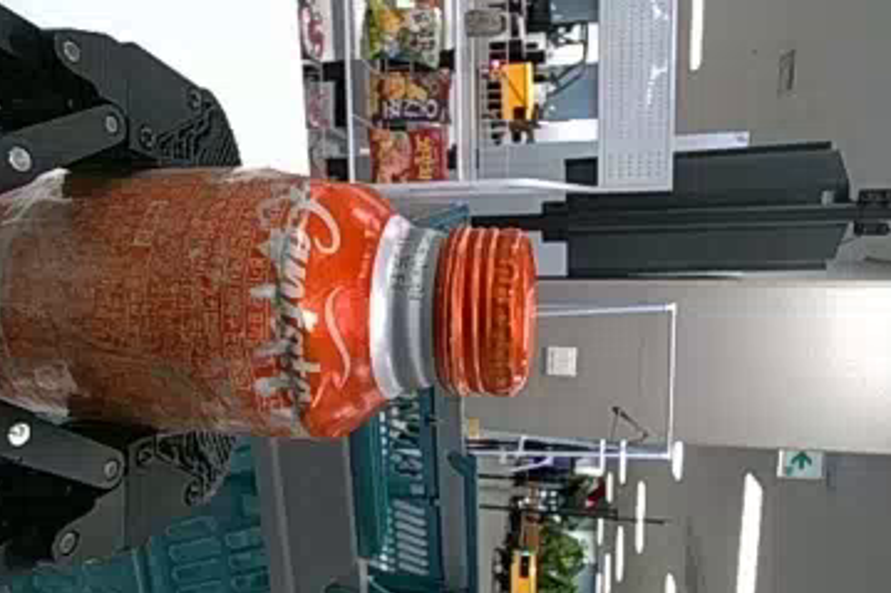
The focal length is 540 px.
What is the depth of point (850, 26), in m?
2.987
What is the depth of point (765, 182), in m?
1.412
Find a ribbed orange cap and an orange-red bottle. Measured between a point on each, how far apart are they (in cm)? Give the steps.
Ribbed orange cap: at (487, 274), depth: about 12.3 cm
Orange-red bottle: at (224, 301), depth: about 11.5 cm
Offset in the image plane: about 5.8 cm
Depth offset = 12.3 - 11.5 = 0.8 cm
Straight-line distance = sqrt(offset in the image plane^2 + depth offset^2) = sqrt(5.8^2 + 0.8^2) = 5.9 cm
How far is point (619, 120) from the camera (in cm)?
143.1
